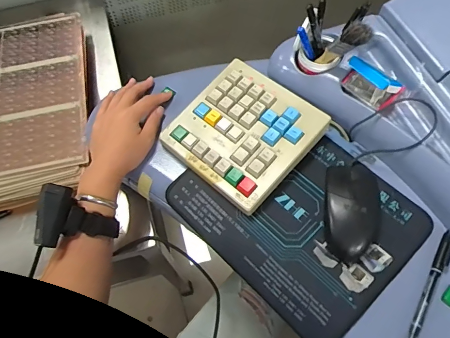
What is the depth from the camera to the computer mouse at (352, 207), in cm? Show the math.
Opposite edges: (354, 162), (353, 263)
Actual size across the line of sight ≈ 11.6 cm
Size in the image = √((354 - 353)² + (263 - 162)²) = 101 px
Focal length ≈ 370 px
Distance from the camera = focal length × actual size / size in the image = 370 × 11.6 / 101 = 42.5 cm
